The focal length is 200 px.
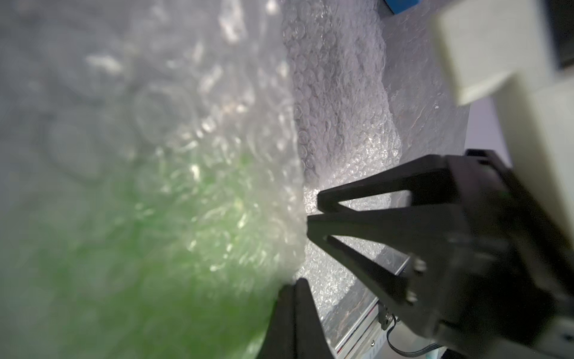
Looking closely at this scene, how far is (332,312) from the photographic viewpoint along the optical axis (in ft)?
0.79

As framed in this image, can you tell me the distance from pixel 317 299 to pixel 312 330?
17.4 cm

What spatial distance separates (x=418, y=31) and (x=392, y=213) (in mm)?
251

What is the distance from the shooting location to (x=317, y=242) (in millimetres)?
125

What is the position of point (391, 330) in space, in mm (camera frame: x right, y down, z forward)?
(186, 261, 365)

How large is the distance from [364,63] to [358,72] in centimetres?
1.3

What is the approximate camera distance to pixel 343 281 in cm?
24.2

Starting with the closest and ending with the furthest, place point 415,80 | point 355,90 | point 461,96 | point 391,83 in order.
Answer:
point 461,96
point 355,90
point 391,83
point 415,80

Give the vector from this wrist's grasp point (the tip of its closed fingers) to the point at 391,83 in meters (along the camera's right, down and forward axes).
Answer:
(0.114, -0.148, 0.128)

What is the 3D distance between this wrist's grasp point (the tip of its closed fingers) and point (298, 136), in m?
0.10

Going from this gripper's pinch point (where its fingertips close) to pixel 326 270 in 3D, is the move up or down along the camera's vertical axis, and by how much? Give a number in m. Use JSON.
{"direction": "down", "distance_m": 0.044}

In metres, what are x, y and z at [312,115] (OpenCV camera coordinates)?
(0.019, -0.047, 0.164)

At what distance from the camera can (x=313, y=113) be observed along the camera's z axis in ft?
0.54

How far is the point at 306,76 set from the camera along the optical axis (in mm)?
152

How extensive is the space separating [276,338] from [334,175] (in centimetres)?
15.0

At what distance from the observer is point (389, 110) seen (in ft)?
0.76

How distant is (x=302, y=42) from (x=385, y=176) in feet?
0.35

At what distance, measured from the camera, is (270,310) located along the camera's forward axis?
4.53 inches

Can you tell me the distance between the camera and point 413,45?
235mm

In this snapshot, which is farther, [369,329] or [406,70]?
[369,329]

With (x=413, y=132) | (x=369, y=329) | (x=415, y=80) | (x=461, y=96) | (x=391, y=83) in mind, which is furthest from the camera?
(x=369, y=329)

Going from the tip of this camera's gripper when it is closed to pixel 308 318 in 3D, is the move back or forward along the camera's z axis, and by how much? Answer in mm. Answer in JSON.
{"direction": "back", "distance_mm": 26}

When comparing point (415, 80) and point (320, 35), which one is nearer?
point (320, 35)

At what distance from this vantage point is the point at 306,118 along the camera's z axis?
6.31 inches

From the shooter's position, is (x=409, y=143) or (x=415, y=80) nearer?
(x=415, y=80)

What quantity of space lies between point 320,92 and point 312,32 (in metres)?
0.04

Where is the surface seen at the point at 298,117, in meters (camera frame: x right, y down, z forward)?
(0.007, -0.043, 0.155)
